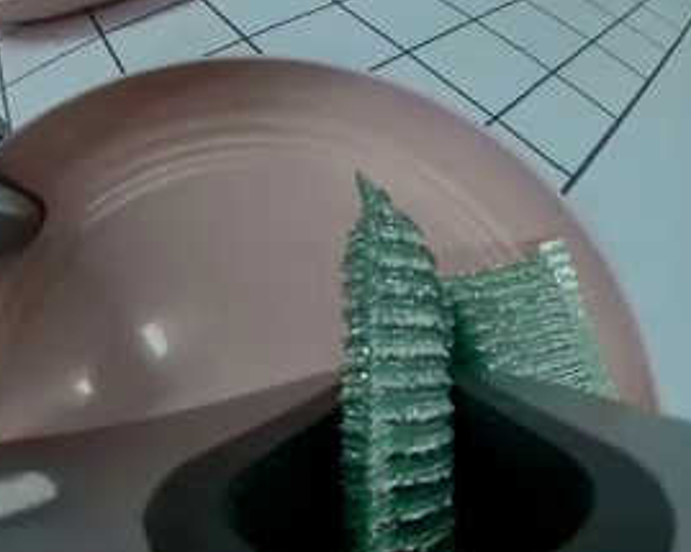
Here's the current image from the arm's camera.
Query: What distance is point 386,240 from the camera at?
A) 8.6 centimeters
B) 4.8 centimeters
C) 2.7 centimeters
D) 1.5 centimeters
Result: A
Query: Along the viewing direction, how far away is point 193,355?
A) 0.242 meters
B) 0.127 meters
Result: B
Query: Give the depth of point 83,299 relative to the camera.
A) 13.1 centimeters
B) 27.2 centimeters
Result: A
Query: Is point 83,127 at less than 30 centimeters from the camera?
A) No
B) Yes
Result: B
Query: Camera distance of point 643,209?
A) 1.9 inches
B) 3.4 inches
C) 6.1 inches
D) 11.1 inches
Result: C
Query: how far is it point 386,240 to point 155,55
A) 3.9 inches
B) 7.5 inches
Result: B
